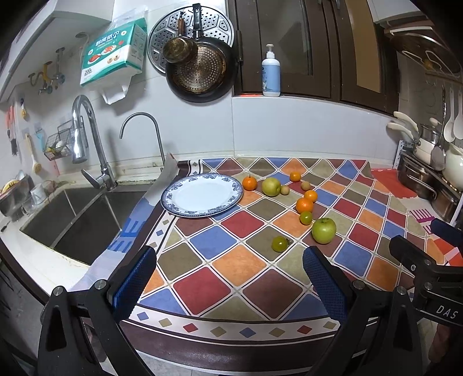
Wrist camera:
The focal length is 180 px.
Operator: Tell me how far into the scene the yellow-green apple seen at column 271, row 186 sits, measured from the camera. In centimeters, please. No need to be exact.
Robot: 44 cm
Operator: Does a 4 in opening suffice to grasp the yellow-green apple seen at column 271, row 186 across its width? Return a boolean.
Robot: True
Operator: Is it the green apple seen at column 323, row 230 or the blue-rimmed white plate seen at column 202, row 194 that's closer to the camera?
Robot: The green apple
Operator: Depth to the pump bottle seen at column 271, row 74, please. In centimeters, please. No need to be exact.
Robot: 46 cm
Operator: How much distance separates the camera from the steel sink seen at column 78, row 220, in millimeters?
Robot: 439 mm
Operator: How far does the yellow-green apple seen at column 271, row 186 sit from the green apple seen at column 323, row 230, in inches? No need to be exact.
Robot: 7 in
